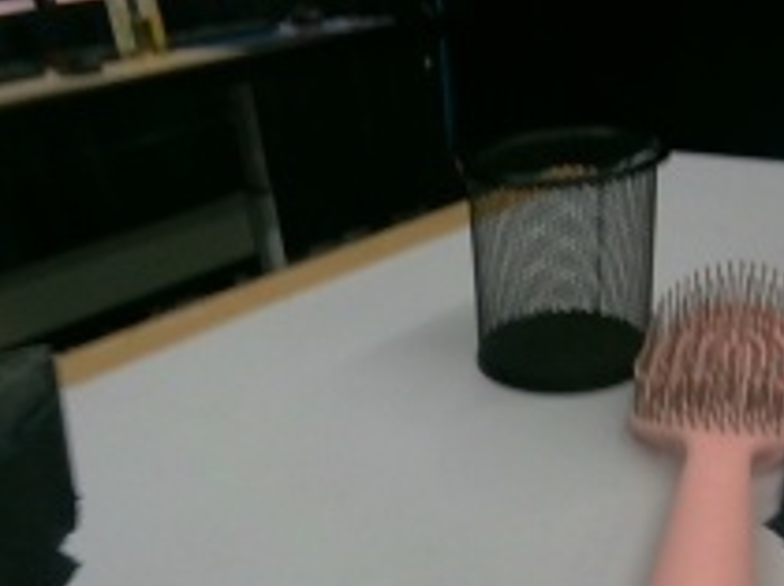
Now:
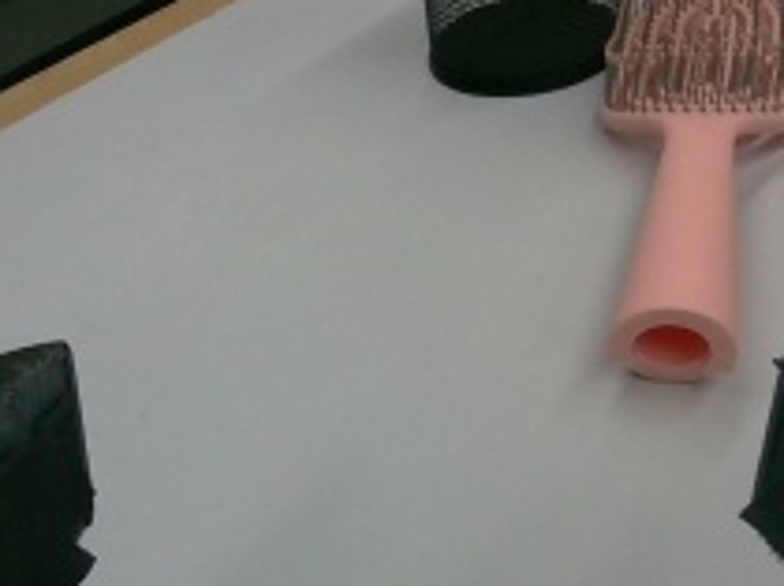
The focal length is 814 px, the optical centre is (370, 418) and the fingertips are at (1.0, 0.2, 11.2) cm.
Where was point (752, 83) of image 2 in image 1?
[766, 407]
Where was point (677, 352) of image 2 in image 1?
out of view
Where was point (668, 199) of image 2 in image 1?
[690, 509]
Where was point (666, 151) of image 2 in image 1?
[688, 463]
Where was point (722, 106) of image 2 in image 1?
[739, 426]
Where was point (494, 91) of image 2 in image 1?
[533, 388]
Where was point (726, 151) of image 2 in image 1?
[743, 468]
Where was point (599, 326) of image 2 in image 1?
out of view
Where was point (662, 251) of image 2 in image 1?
[684, 558]
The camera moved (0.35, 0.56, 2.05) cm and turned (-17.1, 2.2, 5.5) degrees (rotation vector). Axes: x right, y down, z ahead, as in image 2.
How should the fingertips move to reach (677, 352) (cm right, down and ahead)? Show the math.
In image 1: out of view, so can't triangulate
Depth ≈ 20.9 cm
Right of the camera = (x − centre x) × depth ÷ focal length = (677 − 370) × 20.9 ÷ 814 = 7.9 cm
Down from the camera = (y − centre y) × depth ÷ focal length = (352 − 418) × 20.9 ÷ 814 = -1.7 cm
Offset = (right, down, depth) − fingertips = (7.9, -1.7, 20.9) − (1.0, 0.2, 11.2) = (6.9, -1.9, 9.7) cm
Between the fingers? no
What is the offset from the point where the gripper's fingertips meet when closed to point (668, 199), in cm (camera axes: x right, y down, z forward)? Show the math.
In image 1: (690, 509)
Lens distortion: small
Without the rotation = (690, 509) rotated by (17.1, -2.2, -5.5) degrees = (655, 235)
Disparity in y = 235 − 199 = 36 px
Pixels from centre = 235 − 418 = -183 px
Depth = (focal length × move down − pixels from centre × move ahead) ÷ disparity = (814 × 0.56 − (-183) × 2.05) ÷ 36 = (455.84 − (-375.15)) ÷ 36 = 830.99 ÷ 36 = 23.1 cm
Right of the camera = (x − centre x) × depth ÷ focal length = (668 − 370) × 23.1 ÷ 814 = 8.5 cm
Down from the camera = (y − centre y) × depth ÷ focal length = (199 − 418) × 23.1 ÷ 814 = -6.2 cm
Offset = (right, down, depth) − fingertips = (8.5, -6.2, 23.1) − (1.0, 0.2, 11.2) = (7.5, -6.4, 11.9) cm
Between the fingers? no
